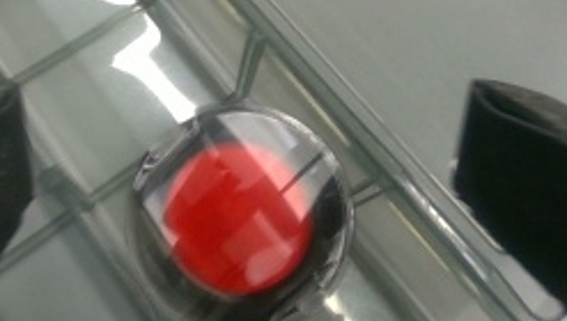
- Depth reading at the round red-topped disc at [242, 221] in inches?
- approximately 6 in
- I'd like to know the distance between the round red-topped disc at [242, 221] and the point at [272, 74]. (Unit: inches)
- approximately 2 in
- camera to the point at [421, 8] distance pls
(Unit: inches)
- approximately 8 in
- What is the distance between the camera and the point at [272, 74] in inches?
- approximately 6 in
- Along the viewing direction, how far away is the point at [99, 161] in inches?
- approximately 6 in
- Less than 16 in from the camera: is that where the point at [448, 271] is? Return a boolean.
- true
